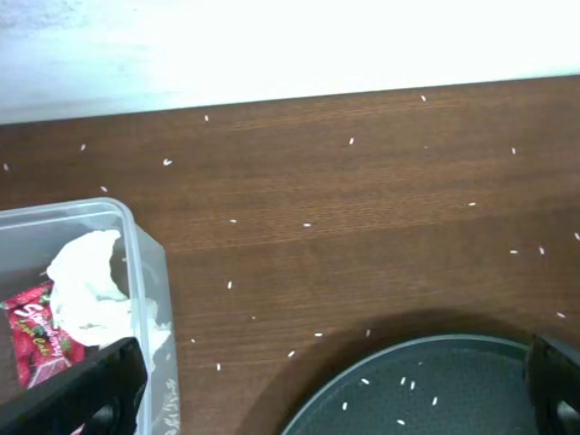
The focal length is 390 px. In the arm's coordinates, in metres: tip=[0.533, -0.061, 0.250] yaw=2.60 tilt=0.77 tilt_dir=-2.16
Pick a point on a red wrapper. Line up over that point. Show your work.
Red wrapper: pixel (41, 342)
Spot straight below the gripper: (322, 348)
Gap right in the image ≈ -0.230 m
Gap up in the image ≈ 0.002 m
Image right, in the arm's axes = (cos(yaw), sin(yaw)) = (cos(2.60), sin(2.60)) = (-0.857, 0.516)
Image up, in the arm's axes = (-sin(yaw), cos(yaw)) = (-0.516, -0.857)
Move = gap right × image right + gap up × image up = -0.230 × (-0.857, 0.516) + 0.002 × (-0.516, -0.857) = (0.196, -0.120) m
Target = tip + move = (0.533, -0.061) + (0.196, -0.120) = (0.729, -0.181) m
Length of the move = √(0.196² + (-0.120)²) = 0.230 m
Lined up before the move (within 0.02 m)? 0.230 ≥ 0.02, so no
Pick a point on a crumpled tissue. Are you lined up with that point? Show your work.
Crumpled tissue: pixel (87, 284)
Spot straight below the gripper: (322, 348)
Gap right in the image ≈ -0.182 m
Gap up in the image ≈ 0.045 m
Image right, in the arm's axes = (cos(yaw), sin(yaw)) = (cos(2.60), sin(2.60)) = (-0.857, 0.516)
Image up, in the arm's axes = (-sin(yaw), cos(yaw)) = (-0.516, -0.857)
Move = gap right × image right + gap up × image up = -0.182 × (-0.857, 0.516) + 0.045 × (-0.516, -0.857) = (0.133, -0.132) m
Target = tip + move = (0.533, -0.061) + (0.133, -0.132) = (0.666, -0.193) m
Length of the move = √(0.133² + (-0.132)²) = 0.187 m
Lined up (within 0.02 m)? 0.187 ≥ 0.02, so no
